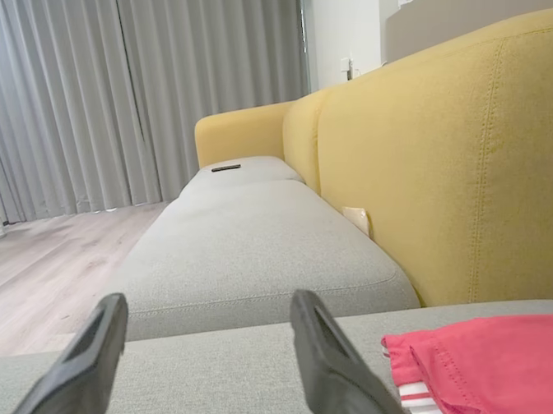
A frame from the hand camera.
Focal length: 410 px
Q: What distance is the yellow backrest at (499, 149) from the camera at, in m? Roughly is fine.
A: The camera is 0.6 m from the yellow backrest at (499, 149).
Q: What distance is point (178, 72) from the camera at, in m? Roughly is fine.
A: The camera is 3.6 m from point (178, 72).
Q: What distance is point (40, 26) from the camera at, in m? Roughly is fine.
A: The camera is 3.4 m from point (40, 26).
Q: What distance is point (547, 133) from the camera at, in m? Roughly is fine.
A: The camera is 0.5 m from point (547, 133).
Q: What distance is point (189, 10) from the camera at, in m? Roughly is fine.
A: The camera is 3.6 m from point (189, 10).
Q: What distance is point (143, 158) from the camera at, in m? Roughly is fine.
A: The camera is 3.7 m from point (143, 158).
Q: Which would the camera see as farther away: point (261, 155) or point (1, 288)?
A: Point (261, 155) is the farther one.
